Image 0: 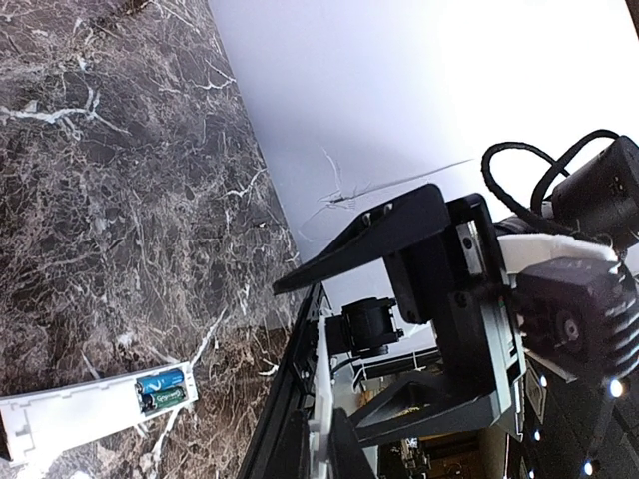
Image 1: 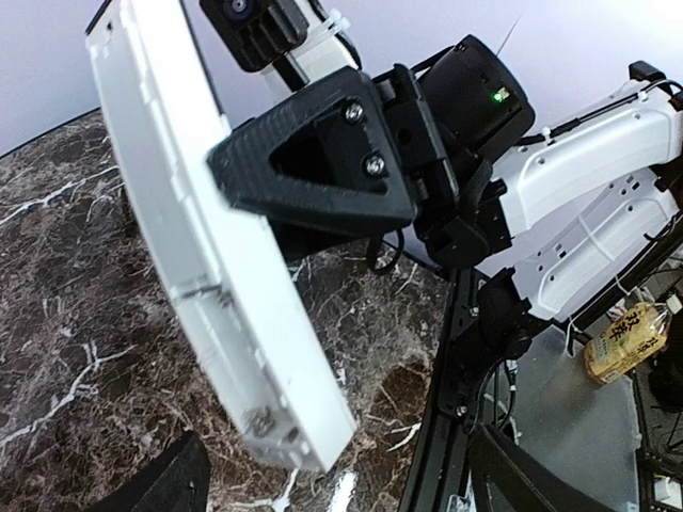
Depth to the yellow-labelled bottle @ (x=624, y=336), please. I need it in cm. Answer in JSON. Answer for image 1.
{"estimate_cm": 50.0}
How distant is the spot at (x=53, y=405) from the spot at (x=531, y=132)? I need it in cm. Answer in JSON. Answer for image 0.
{"estimate_cm": 79.5}
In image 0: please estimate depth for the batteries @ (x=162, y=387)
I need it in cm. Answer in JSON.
{"estimate_cm": 19.3}
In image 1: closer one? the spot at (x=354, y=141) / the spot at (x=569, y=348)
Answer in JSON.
{"estimate": "spot at (x=354, y=141)"}
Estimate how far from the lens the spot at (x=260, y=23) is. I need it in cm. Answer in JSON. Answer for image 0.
{"estimate_cm": 58.8}
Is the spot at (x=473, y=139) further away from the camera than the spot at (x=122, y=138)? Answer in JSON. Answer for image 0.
{"estimate": true}
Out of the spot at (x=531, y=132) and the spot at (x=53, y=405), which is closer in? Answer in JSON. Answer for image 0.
{"estimate": "spot at (x=53, y=405)"}
